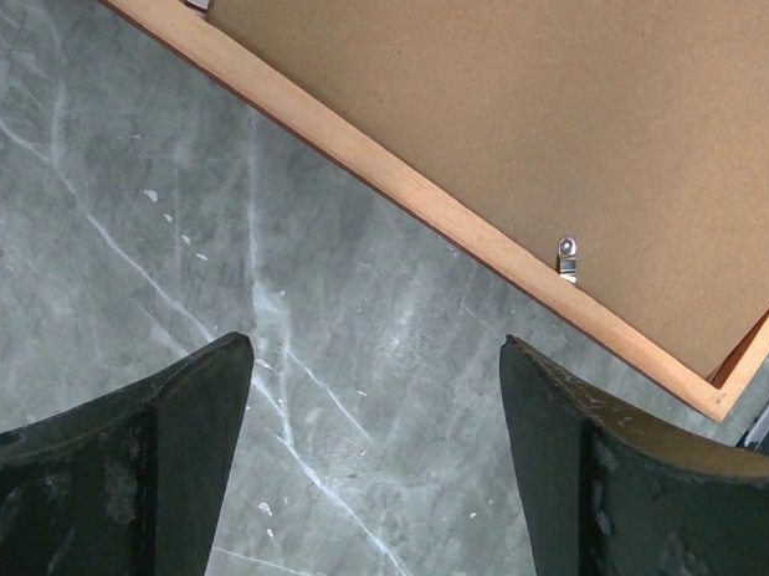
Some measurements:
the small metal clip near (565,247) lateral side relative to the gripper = right
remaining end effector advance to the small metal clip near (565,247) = 8.4 cm
